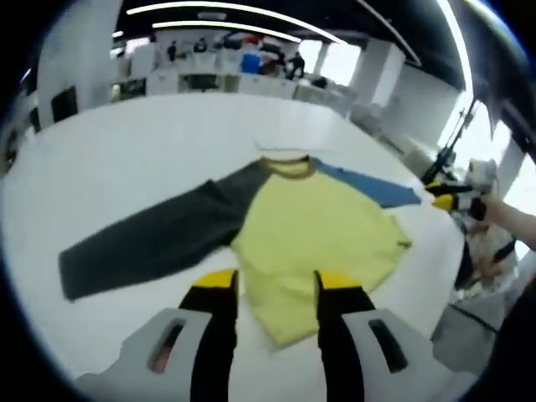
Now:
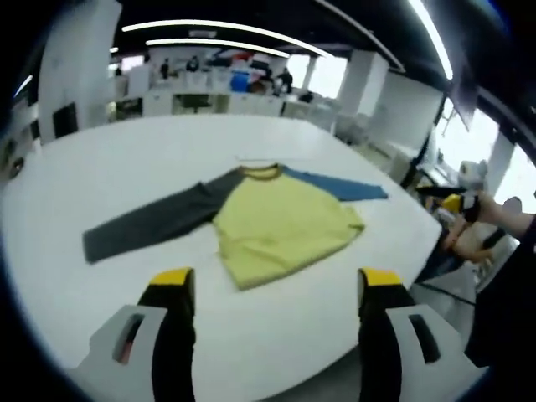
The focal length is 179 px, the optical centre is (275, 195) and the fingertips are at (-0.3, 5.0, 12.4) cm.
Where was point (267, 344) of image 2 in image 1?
out of view
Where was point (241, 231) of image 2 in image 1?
[274, 257]
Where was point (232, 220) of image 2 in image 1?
[260, 240]
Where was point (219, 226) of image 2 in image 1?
[242, 252]
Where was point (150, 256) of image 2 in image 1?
[147, 293]
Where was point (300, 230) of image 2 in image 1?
[347, 253]
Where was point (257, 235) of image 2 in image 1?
[295, 263]
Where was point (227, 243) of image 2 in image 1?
[256, 280]
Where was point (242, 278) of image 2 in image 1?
[279, 332]
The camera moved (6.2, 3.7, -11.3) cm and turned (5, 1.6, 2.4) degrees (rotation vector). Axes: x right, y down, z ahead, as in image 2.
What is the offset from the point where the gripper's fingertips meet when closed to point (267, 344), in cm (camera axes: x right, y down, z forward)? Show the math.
Match in image 1: out of view, so can't triangulate
Estimated depth ≈ 18.4 cm
Right of the camera ≈ -1.0 cm
Down from the camera ≈ 20.8 cm
From the fingertips = (right, down, depth) - fingertips = (-1.0, 20.8, 18.4) - (-0.3, 5.0, 12.4) = (-0.7, 15.8, 6.0) cm
Would the fingertips close on that exact spot? no
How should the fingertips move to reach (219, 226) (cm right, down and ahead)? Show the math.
Match in image 1: (242, 252)
Lens distortion: small
Without the rotation = (242, 252) rotated by (-5, -1.6, -2.4) degrees = (238, 272)
Parallax in y = 272 - 226 = 46 px
Pixels from centre = 272 - 195 = 77 px
Depth = (focal length × move down - pixels from centre × move ahead) / parallax = (179 × 3.7 - 77 × (-11.3)) / 46 = (662.3 - (-870.1)) / 46 = 1532.4 / 46 = 33.3 cm
Right of the camera ≈ -10.9 cm
Down from the camera ≈ 6.0 cm
From the fingertips = (right, down, depth) - fingertips = (-10.9, 6.0, 33.3) - (-0.3, 5.0, 12.4) = (-10.6, 1.0, 20.9) cm
Would the fingertips close on that exact spot? no
